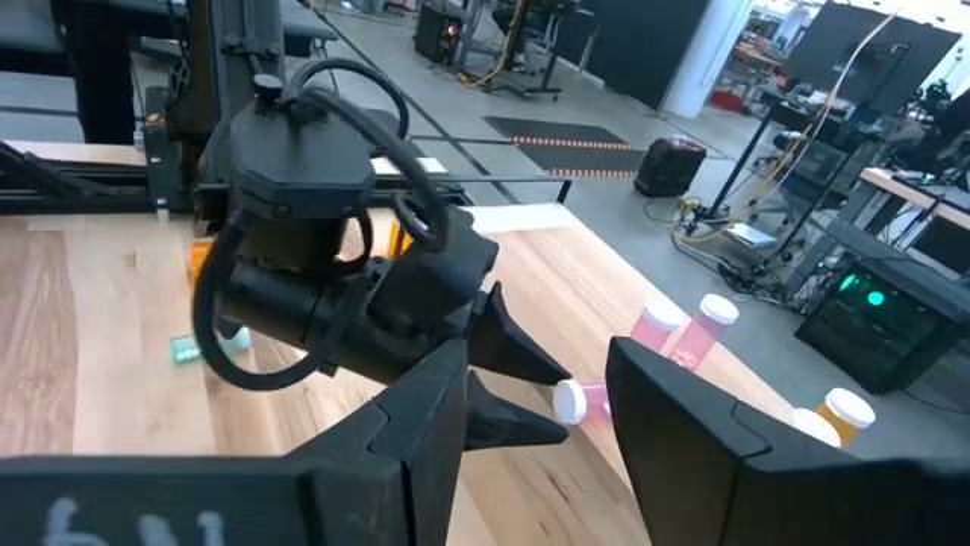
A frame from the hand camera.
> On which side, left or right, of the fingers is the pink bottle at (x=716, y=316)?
Compared with the jaws, the pink bottle at (x=716, y=316) is off to the right.
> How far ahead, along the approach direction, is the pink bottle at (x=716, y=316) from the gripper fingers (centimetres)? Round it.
The axial distance from the jaws to the pink bottle at (x=716, y=316) is 23 centimetres.
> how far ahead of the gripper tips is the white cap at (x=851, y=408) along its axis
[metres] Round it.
Looking down the gripper's axis, the fingertips are behind the white cap at (x=851, y=408) by 0.16 metres.
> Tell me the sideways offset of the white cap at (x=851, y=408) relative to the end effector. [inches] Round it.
Measured sideways from the fingers, the position of the white cap at (x=851, y=408) is 8 inches right.
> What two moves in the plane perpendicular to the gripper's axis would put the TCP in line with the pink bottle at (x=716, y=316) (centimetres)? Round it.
To line the gripper up with the pink bottle at (x=716, y=316) in its own frame, it should move 15 centimetres right and 10 centimetres down.
